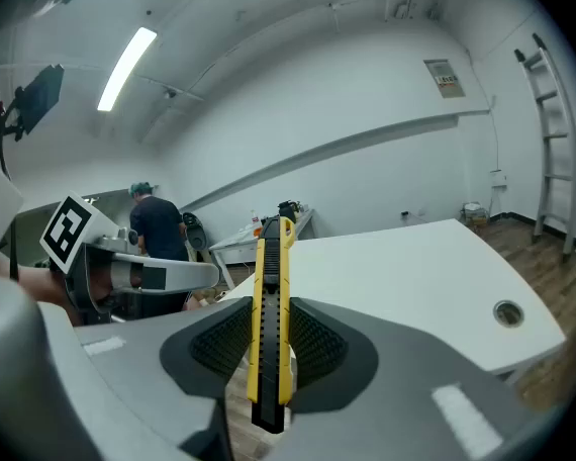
Give me the range from the camera to the surface at <193, 226>. Roughly is fine. Spell it out. Answer: eight feet
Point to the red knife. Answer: no red knife visible
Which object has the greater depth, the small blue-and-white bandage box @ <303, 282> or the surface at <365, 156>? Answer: not in this picture
Find a knife and give the pixel. Answer: <269, 315>
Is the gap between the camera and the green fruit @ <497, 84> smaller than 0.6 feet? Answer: not in frame
